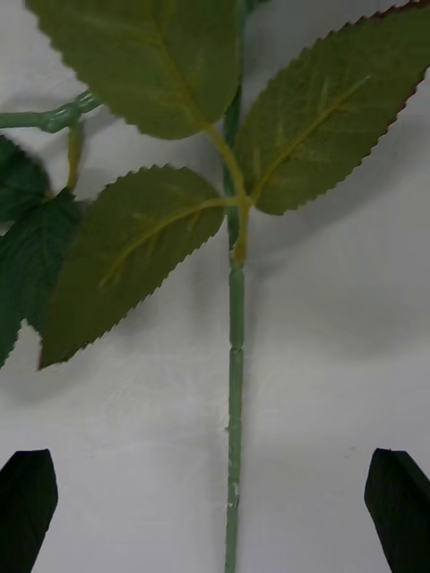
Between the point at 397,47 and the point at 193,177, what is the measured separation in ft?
0.18

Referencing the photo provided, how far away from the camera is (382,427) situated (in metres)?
0.15

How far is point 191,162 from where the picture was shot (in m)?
0.12

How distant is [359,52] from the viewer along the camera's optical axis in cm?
8.0

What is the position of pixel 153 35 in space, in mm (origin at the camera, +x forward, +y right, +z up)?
(73, -13, 53)

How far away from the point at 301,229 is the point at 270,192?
0.03 metres

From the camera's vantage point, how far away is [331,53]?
8.1cm

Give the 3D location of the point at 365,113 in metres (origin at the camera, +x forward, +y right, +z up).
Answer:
(0.087, 0.038, 0.043)

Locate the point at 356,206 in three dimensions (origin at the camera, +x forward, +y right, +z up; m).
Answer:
(0.122, 0.050, 0.028)

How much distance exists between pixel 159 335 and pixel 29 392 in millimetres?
74

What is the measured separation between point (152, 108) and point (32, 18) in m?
0.07

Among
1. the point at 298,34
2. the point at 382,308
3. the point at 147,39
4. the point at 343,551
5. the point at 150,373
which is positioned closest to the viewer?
the point at 147,39

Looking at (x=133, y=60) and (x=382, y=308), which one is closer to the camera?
(x=133, y=60)

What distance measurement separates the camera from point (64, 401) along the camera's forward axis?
0.544 feet

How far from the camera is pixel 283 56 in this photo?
11.0 centimetres

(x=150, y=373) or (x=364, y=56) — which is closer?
(x=364, y=56)

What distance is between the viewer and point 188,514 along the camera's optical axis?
18.1cm

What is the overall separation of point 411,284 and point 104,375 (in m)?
0.13

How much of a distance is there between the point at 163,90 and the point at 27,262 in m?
0.07

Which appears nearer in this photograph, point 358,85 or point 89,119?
point 358,85

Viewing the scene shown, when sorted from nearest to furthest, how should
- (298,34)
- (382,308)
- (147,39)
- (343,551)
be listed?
(147,39) < (298,34) < (382,308) < (343,551)

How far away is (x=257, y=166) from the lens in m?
0.10

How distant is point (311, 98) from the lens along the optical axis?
0.285ft
